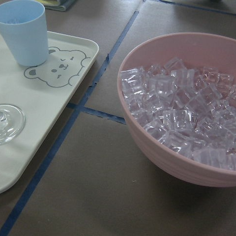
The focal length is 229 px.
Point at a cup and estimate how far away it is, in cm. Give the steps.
Location: (21, 32)
Opposite edges: (1, 35), (46, 30)
Apparent size = sqrt((46 - 1)^2 + (35 - 30)^2) = 45 px
Physical size: about 6.6 cm
Depth = focal length * physical size / apparent size = 229 * 6.6 / 45 = 33.6 cm
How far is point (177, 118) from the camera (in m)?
0.24
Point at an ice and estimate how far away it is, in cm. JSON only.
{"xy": [194, 113], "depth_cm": 28.1}
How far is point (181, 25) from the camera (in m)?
0.50
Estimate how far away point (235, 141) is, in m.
0.25
